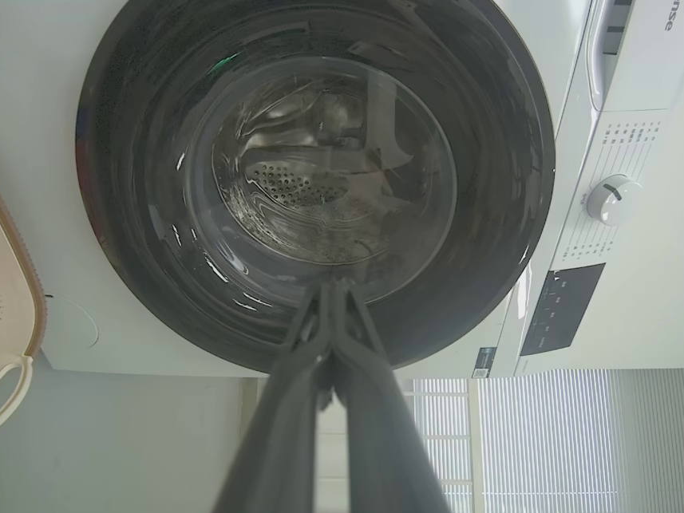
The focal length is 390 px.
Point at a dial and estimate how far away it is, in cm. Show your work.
Position in the image: (611, 203)
Edges: (600, 221), (627, 177)
Size in the image = sqrt((627 - 600)**2 + (221 - 177)**2) = 52 px
True size ~ 6.1 cm
Distance from the camera = focal length * true size / size in the image = 390 * 6.1 / 52 = 45.8 cm
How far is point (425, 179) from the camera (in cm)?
44.9
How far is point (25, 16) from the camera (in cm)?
35.2
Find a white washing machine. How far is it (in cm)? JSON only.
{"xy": [427, 121], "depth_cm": 41.6}
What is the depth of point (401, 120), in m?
0.419
